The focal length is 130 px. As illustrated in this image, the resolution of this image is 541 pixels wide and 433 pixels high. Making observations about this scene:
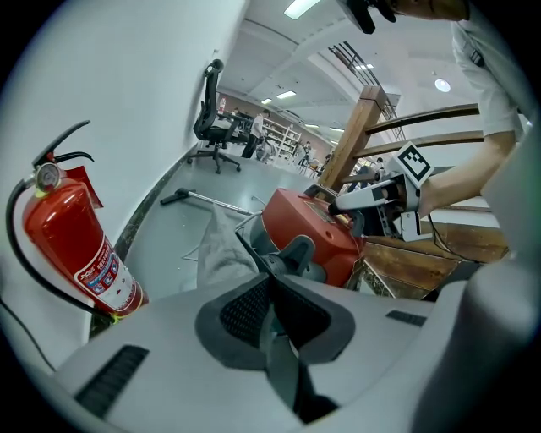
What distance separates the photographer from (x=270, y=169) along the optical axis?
7.847 ft

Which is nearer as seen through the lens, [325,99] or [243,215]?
[243,215]

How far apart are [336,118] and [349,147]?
4.477 metres

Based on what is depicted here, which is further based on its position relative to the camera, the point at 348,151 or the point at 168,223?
the point at 348,151

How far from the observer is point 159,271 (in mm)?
359

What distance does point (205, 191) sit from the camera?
0.925 metres

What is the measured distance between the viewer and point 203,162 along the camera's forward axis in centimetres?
141.6

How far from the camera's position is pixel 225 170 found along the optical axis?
4.764 feet

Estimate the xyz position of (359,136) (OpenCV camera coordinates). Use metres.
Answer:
(0.649, -0.556, 0.727)

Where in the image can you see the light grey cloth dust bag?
[219, 249]

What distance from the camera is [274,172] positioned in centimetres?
234.9

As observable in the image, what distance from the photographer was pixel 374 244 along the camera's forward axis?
2.382ft

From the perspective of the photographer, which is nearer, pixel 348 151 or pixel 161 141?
pixel 161 141

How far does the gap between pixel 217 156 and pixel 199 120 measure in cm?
44.8

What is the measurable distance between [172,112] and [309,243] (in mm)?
1033

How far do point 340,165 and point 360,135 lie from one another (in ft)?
0.891

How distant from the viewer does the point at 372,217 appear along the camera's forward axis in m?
0.199

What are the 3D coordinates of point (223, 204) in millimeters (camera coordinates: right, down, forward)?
(-281, -56, 748)
